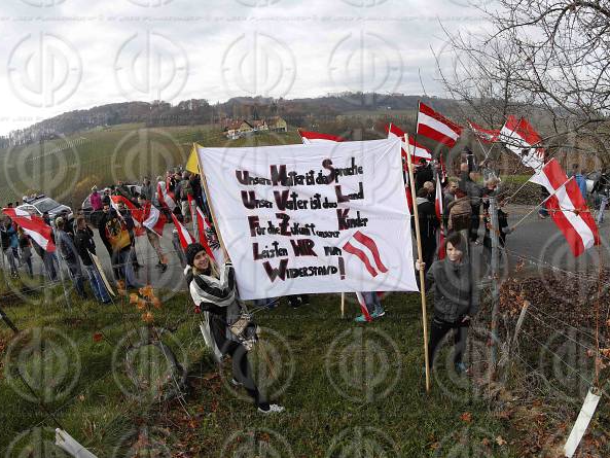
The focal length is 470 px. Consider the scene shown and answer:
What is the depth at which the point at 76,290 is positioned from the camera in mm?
9643

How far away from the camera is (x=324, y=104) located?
24489 mm

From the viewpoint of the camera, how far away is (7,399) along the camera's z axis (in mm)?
5610

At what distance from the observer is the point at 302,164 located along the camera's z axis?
208 inches

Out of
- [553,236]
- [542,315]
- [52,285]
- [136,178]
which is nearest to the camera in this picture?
[542,315]

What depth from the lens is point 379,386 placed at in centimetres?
542

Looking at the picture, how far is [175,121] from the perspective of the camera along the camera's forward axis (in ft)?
151

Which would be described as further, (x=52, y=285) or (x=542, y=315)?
(x=52, y=285)

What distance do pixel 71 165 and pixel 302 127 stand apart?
2397cm

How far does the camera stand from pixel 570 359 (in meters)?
5.80

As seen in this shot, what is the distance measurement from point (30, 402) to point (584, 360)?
21.9 ft

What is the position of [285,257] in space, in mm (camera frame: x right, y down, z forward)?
(-216, 319, 5241)

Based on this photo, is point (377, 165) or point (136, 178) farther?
point (136, 178)

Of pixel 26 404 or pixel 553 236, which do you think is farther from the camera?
pixel 553 236

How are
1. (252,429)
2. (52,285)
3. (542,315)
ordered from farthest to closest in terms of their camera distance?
(52,285), (542,315), (252,429)

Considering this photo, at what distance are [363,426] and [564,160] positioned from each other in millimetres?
5936

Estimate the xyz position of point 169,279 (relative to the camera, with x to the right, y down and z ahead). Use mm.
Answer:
(-2915, 1081, 10177)

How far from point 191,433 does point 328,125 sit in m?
18.5

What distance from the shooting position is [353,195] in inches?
207

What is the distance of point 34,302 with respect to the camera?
380 inches

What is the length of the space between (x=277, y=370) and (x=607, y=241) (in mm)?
10257

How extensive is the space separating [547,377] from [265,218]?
3.67m

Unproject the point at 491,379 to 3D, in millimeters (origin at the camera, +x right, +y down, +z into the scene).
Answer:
(2086, 1682, 5264)
